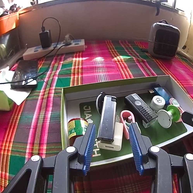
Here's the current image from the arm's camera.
**Depth to the pink plastic clip located at (126, 115), please.
[a] 19 cm
[b] 31 cm**
a

**Pick the nearer of the grey small heater located at (164, 40) and the white plastic charger block located at (114, 143).
[a] the grey small heater
[b] the white plastic charger block**
b

**Camera distance of the green-and-white spool located at (169, 114)?
[a] 16 cm
[b] 30 cm
[c] 57 cm**
a

**quick q: the white round cap located at (158, 101) under 9 cm from the cam?
[a] No
[b] Yes**
a

**Tell me the distance from the viewpoint to the blue translucent USB stick located at (160, 91).
[a] 23 cm
[b] 3 cm
[c] 11 cm
[d] 6 cm**
a

**If I'm looking through this camera, how far away is the black phone located at (25, 74)?
[a] 29 cm
[b] 59 cm**
a

